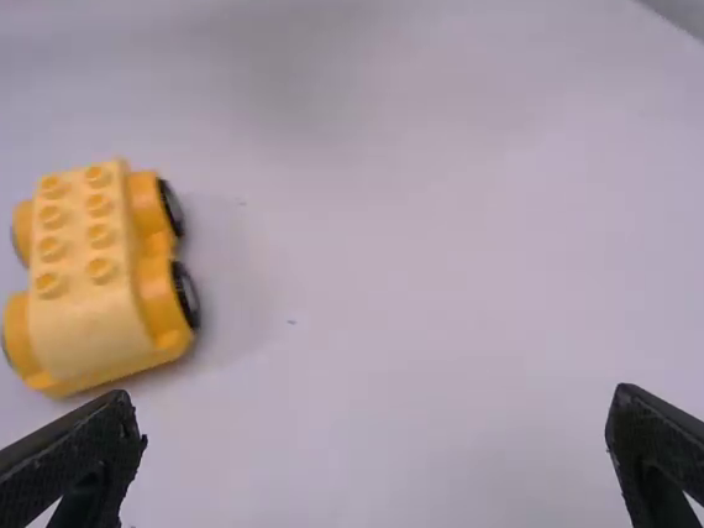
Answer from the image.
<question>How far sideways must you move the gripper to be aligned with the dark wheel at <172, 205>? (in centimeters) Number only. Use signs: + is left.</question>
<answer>+8.5</answer>
